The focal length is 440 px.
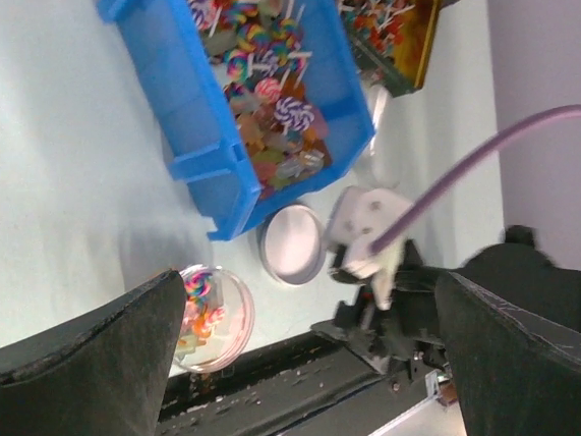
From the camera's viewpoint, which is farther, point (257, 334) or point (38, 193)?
point (257, 334)

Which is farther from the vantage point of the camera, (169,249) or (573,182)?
(573,182)

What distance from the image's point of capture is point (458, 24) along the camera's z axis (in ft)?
2.33

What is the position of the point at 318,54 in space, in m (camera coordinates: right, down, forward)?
(0.026, -0.147, 0.396)

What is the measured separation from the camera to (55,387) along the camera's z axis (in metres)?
0.08

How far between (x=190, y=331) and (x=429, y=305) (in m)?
0.19

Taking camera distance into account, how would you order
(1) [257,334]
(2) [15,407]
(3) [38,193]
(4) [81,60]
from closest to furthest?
(2) [15,407] → (3) [38,193] → (4) [81,60] → (1) [257,334]

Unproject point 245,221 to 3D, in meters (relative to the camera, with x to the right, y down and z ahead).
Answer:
(-0.035, 0.003, 0.348)

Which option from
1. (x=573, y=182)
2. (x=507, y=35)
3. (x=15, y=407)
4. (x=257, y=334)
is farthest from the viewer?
(x=507, y=35)

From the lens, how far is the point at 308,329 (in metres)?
0.48

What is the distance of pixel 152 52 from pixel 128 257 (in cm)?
16.4

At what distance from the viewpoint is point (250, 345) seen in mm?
436

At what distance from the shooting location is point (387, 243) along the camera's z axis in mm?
258

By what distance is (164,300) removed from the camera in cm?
13.1

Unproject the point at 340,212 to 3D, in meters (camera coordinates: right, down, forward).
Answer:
(0.031, -0.003, 0.265)

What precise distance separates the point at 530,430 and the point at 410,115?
0.58 meters

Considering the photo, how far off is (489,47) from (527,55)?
9.0cm

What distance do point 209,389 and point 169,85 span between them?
10.73 inches

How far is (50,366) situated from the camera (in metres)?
0.08

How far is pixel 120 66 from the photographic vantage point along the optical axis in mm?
371

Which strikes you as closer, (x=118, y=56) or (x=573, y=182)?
(x=118, y=56)

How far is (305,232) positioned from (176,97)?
20.7cm

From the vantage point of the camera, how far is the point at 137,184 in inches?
14.79
